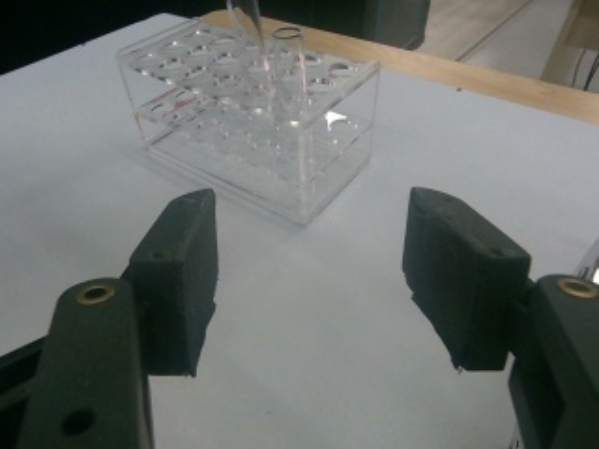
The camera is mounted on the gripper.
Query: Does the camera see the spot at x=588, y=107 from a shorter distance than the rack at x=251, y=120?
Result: No.
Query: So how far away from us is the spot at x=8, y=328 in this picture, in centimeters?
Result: 20.0 cm.
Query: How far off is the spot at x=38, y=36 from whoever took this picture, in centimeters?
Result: 72.2 cm.
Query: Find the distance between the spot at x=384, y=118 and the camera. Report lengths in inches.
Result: 13.2 in.
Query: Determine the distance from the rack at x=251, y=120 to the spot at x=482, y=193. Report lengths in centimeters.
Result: 15.6 cm.
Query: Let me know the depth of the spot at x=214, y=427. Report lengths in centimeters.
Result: 16.7 cm.
